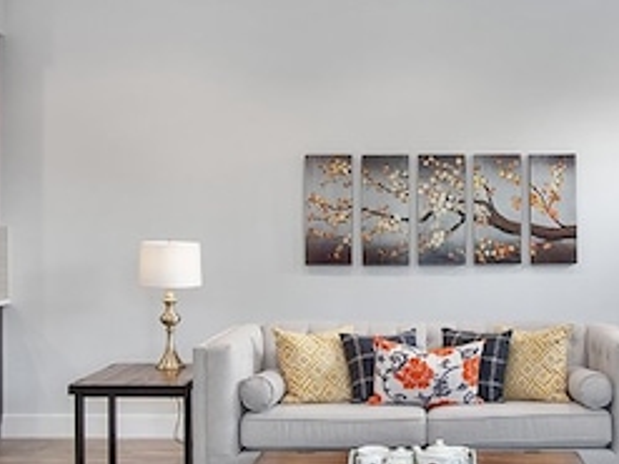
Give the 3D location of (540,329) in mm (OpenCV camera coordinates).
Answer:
(1220, 517, 4624)

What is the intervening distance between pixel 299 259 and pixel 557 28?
2.11 m

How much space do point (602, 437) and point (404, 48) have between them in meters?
2.64

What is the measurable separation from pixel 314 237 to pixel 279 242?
22cm

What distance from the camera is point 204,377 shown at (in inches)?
162

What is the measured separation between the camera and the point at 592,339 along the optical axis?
4.48 metres

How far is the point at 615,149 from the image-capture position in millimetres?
5300

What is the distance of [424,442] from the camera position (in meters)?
4.03

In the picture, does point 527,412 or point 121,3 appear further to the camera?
point 121,3

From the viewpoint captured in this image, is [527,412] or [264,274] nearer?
[527,412]

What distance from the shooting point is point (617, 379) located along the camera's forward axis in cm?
400

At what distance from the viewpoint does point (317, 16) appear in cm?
551

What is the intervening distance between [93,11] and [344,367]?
2.76 m

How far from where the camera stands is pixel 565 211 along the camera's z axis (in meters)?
5.29

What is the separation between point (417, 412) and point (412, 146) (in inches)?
74.8

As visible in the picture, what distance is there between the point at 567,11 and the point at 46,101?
10.5ft

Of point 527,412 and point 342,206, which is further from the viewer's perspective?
point 342,206

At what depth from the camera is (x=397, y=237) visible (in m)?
5.40

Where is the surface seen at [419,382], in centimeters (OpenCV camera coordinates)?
(54, 72, 429)

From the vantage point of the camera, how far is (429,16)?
5.43 meters

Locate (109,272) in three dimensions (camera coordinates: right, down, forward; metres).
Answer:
(-1.19, 0.25, 5.68)
